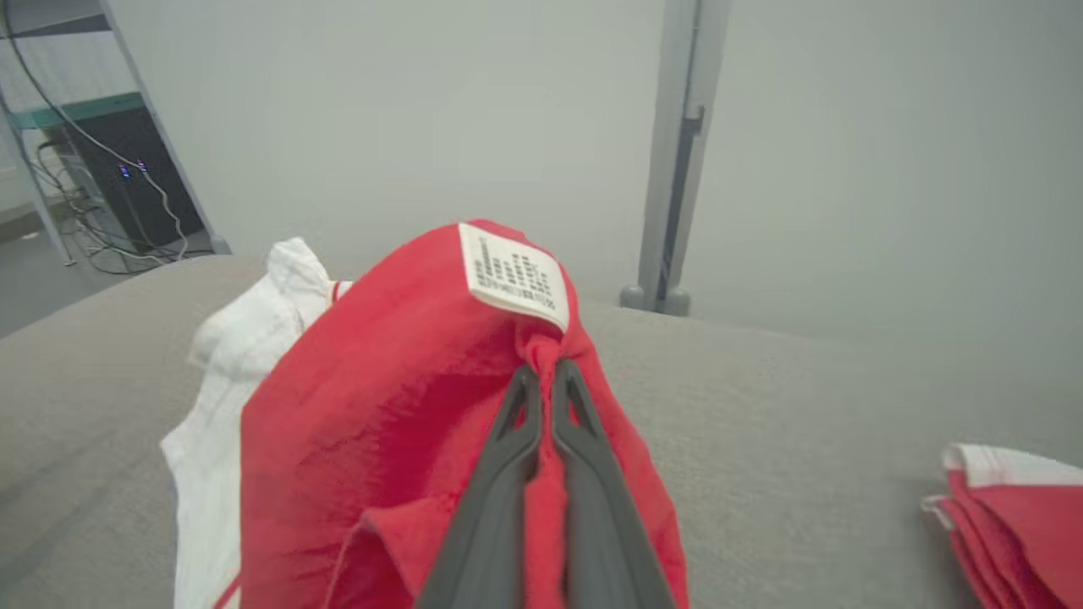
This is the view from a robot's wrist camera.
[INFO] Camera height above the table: 196 mm
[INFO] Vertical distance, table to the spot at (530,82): 188 mm
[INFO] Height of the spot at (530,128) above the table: 129 mm
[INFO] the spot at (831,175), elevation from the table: 85 mm
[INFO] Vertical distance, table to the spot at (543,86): 183 mm
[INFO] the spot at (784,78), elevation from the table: 192 mm
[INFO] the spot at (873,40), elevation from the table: 231 mm
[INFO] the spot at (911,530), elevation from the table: 0 mm
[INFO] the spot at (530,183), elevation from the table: 51 mm
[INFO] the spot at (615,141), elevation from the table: 115 mm
